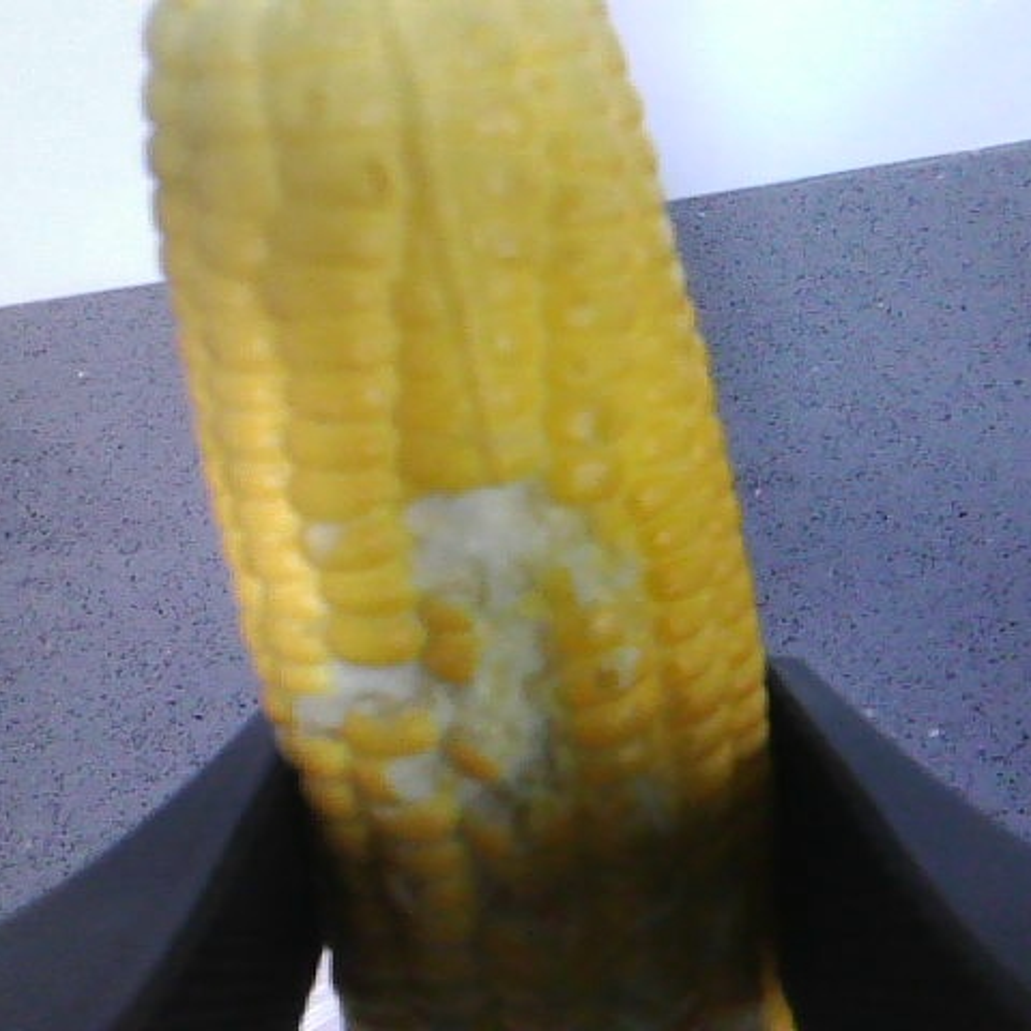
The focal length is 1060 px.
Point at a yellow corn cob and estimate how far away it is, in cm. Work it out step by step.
Position in the image: (465, 445)
Opposite edges: (230, 560), (725, 461)
Size in the image = √((725 − 230)² + (560 − 461)²) = 505 px
Real size ≈ 4.4 cm
Depth = focal length × real size / size in the image = 1060 × 4.4 / 505 = 9.2 cm
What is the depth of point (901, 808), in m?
0.083
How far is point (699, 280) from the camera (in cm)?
49.8
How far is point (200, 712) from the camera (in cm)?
44.2
